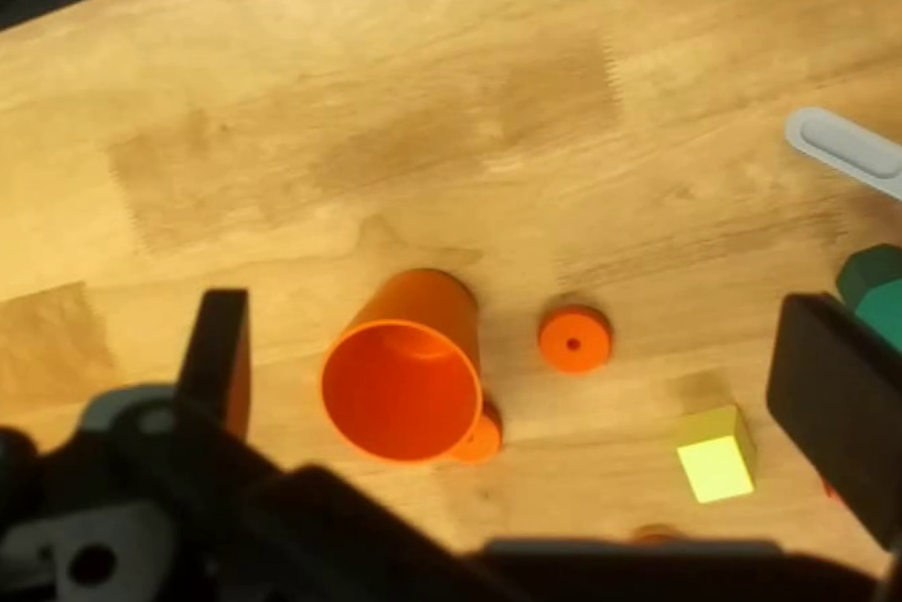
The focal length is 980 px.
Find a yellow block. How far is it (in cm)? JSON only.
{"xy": [715, 456], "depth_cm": 48.7}
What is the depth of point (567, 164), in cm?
48.3
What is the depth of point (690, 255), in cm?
48.5
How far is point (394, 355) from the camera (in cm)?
53.2
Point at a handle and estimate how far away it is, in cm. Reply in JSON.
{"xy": [893, 169], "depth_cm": 39.5}
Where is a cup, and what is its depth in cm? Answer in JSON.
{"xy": [424, 315], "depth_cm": 45.2}
